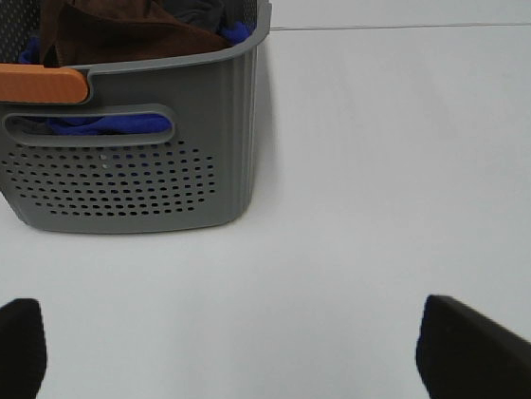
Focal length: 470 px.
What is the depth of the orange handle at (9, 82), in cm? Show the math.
True size ≈ 2.6 cm
Opposite edges: (8, 102), (10, 64)
Size in pixels = √((10 - 8)² + (102 - 64)²) = 38 px
Depth = focal length × true size / size in pixels = 470 × 2.6 / 38 = 32.2 cm
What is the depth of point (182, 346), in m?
0.383
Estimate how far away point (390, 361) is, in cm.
36.9
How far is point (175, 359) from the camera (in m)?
0.377
